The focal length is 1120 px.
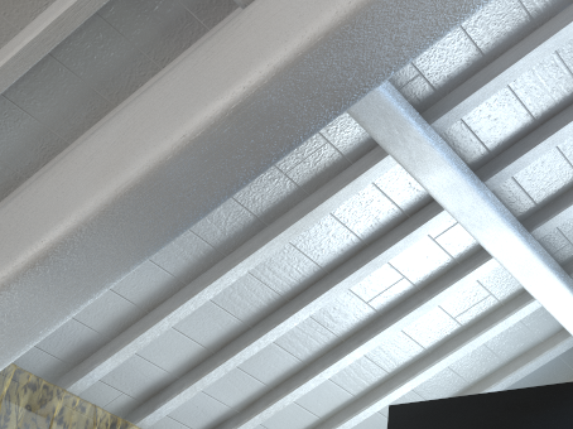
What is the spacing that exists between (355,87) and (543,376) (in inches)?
113

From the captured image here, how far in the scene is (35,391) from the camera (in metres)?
10.5

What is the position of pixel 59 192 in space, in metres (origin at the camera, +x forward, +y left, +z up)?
(3.33, 0.67, 0.06)

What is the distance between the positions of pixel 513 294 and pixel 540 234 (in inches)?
17.6

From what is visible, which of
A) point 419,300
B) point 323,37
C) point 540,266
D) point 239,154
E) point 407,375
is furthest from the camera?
point 407,375

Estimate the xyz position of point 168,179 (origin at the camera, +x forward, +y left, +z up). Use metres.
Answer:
(3.20, 0.34, 0.10)

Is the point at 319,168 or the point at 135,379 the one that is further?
the point at 135,379

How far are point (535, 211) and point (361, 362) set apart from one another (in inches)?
41.6

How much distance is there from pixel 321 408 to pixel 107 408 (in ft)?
3.39

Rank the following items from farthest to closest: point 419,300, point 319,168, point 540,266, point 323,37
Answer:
point 419,300
point 540,266
point 319,168
point 323,37

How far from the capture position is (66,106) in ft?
12.0

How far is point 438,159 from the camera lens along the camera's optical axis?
390 cm

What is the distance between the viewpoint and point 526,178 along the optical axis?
4.49 metres

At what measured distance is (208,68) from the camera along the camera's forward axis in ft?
10.4

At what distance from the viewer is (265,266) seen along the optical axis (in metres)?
4.44

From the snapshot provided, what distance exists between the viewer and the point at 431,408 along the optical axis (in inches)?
163

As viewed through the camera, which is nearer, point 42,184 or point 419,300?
point 42,184

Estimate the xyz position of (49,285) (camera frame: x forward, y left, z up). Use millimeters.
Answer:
(3371, 715, -216)

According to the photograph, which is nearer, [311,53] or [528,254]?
[311,53]

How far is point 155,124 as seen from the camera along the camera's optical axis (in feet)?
10.5

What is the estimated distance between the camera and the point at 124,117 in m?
3.31

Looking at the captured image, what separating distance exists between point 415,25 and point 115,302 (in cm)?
185

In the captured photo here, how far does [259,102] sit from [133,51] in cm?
66
